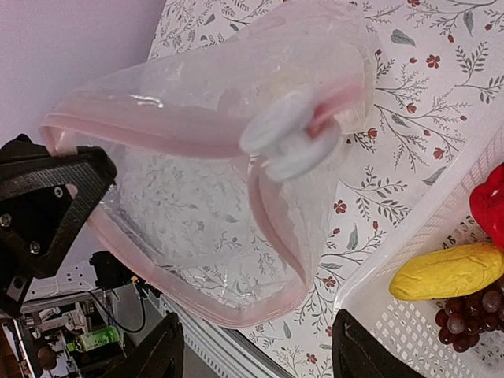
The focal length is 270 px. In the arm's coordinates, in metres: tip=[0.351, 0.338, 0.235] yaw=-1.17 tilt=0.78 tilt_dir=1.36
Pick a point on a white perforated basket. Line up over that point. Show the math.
White perforated basket: pixel (436, 210)
Going straight down, the gripper lands at: (385, 228)
Offset right in the picture ≈ 0.057 m
Offset up in the picture ≈ 0.032 m
Picture right, in the arm's axes = (cos(yaw), sin(yaw)) = (cos(-1.17), sin(-1.17)) = (0.390, -0.921)
Picture up, in the arm's axes = (-sin(yaw), cos(yaw)) = (0.921, 0.390)
Move = offset right × picture right + offset up × picture up = 0.057 × (0.390, -0.921) + 0.032 × (0.921, 0.390) = (0.052, -0.040) m
New position = tip + move = (0.351, 0.338) + (0.052, -0.040) = (0.403, 0.298) m
Distance to move = √(0.052² + (-0.040)²) = 0.066 m
Lined up already (within 0.02 m)? 0.066 ≥ 0.02, so no
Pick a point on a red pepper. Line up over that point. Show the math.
Red pepper: pixel (487, 196)
Going straight down, the gripper lands at: (385, 228)
Offset right in the picture ≈ 0.105 m
Offset up in the picture ≈ 0.038 m
Picture right, in the arm's axes = (cos(yaw), sin(yaw)) = (cos(-1.17), sin(-1.17)) = (0.390, -0.921)
Picture up, in the arm's axes = (-sin(yaw), cos(yaw)) = (0.921, 0.390)
Move = offset right × picture right + offset up × picture up = 0.105 × (0.390, -0.921) + 0.038 × (0.921, 0.390) = (0.076, -0.082) m
New position = tip + move = (0.351, 0.338) + (0.076, -0.082) = (0.427, 0.256) m
Distance to move = √(0.076² + (-0.082)²) = 0.112 m
Lined up already (within 0.02 m)? 0.112 ≥ 0.02, so no
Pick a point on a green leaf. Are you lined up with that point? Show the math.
Green leaf: pixel (398, 37)
Going straight down, the gripper lands at: (385, 228)
Offset right in the picture ≈ 0.033 m
Offset up in the picture ≈ 0.216 m
Picture right, in the arm's axes = (cos(yaw), sin(yaw)) = (cos(-1.17), sin(-1.17)) = (0.390, -0.921)
Picture up, in the arm's axes = (-sin(yaw), cos(yaw)) = (0.921, 0.390)
Move = offset right × picture right + offset up × picture up = 0.033 × (0.390, -0.921) + 0.216 × (0.921, 0.390) = (0.212, 0.054) m
New position = tip + move = (0.351, 0.338) + (0.212, 0.054) = (0.563, 0.392) m
Distance to move = √(0.212² + 0.054²) = 0.219 m
Lined up (within 0.02 m)? 0.219 ≥ 0.02, so no
